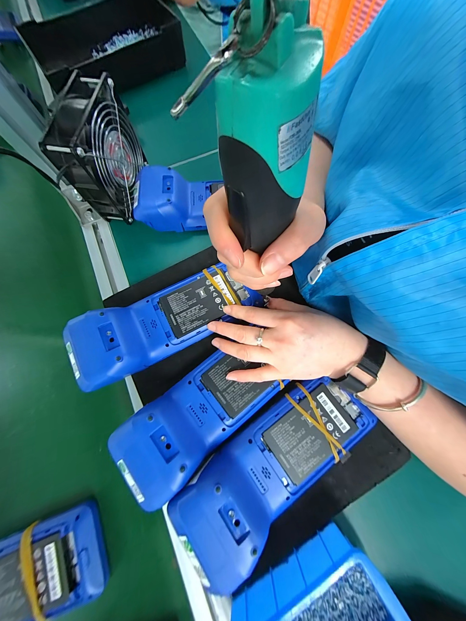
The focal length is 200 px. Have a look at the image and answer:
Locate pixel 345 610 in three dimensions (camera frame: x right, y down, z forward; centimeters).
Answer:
(10.7, 28.6, 19.4)

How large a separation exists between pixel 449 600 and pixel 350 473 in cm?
13.7

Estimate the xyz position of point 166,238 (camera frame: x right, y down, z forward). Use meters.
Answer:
(-0.103, -0.112, 0.317)

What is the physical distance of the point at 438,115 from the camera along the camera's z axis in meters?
0.126

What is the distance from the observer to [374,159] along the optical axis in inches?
6.69

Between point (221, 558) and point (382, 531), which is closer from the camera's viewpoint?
point (221, 558)

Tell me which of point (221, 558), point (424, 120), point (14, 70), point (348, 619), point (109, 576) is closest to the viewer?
point (424, 120)

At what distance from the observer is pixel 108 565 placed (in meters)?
0.222

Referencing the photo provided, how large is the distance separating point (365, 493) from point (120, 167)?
0.495 m

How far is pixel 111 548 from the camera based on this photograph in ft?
0.756

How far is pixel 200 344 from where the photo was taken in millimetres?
264

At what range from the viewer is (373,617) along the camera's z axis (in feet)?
0.634

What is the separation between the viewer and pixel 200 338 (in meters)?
0.256

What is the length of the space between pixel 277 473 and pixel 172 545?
6.78 inches

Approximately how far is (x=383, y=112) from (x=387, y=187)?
0.168 feet

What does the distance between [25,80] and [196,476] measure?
83.4cm

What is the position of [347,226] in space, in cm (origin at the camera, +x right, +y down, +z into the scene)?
(8.5, -6.2, 15.1)

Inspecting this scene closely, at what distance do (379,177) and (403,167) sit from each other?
0.018 meters

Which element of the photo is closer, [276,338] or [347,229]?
[347,229]

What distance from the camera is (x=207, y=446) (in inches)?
8.48

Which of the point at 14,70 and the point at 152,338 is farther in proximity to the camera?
the point at 14,70

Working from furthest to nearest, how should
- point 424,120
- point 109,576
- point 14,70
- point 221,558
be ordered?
point 14,70, point 109,576, point 221,558, point 424,120

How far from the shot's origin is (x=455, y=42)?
117 mm
